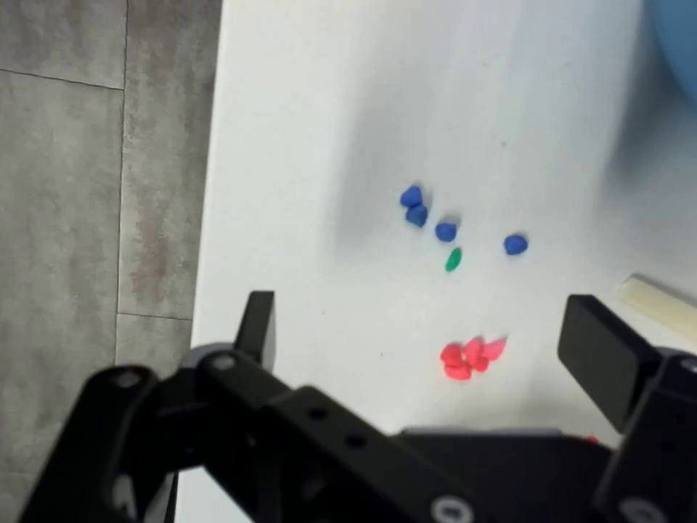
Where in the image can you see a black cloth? There isn't a black cloth in this view.
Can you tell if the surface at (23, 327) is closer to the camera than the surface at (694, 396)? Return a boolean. False
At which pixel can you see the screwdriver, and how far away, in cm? I can't see the screwdriver here.
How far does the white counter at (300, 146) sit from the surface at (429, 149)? 4.7cm
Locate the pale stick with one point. (692, 320)
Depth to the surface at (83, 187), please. 100.1cm
